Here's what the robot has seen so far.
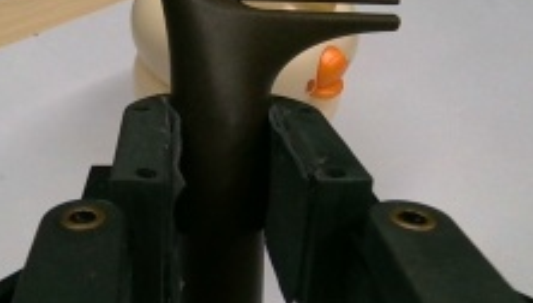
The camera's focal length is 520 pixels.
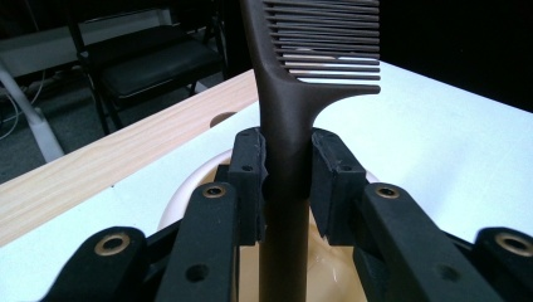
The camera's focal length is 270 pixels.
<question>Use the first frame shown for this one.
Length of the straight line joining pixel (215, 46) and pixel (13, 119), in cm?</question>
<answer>About 23.4 centimeters</answer>
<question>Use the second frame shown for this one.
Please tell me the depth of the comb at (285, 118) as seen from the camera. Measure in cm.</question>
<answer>About 9.9 centimeters</answer>
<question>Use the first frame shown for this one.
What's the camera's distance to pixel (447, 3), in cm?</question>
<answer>About 46.2 centimeters</answer>
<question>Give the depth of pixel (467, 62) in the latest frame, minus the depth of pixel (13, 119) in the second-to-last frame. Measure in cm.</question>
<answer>52.4 centimeters</answer>
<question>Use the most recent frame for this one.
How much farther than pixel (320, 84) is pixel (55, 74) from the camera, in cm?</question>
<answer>About 146.0 centimeters</answer>
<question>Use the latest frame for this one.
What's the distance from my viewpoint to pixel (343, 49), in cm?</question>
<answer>About 10.3 centimeters</answer>
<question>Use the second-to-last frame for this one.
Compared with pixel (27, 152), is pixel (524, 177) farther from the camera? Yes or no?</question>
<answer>Yes</answer>
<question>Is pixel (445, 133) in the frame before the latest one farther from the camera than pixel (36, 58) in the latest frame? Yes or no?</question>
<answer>No</answer>
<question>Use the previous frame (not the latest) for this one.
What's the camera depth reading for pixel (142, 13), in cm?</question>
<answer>About 21.9 centimeters</answer>
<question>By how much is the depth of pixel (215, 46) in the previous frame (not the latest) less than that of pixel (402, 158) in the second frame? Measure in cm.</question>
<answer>17.2 centimeters</answer>
